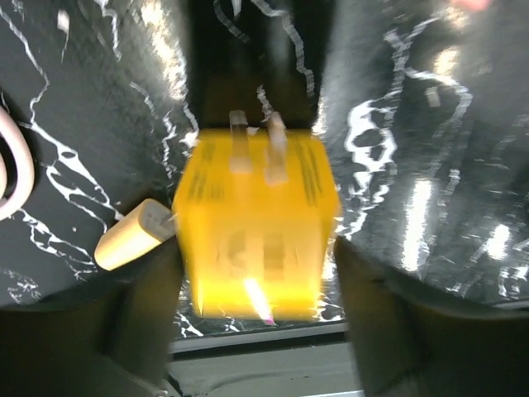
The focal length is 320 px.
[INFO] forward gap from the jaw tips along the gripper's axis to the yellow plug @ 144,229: 17 millimetres
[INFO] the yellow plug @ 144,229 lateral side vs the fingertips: left
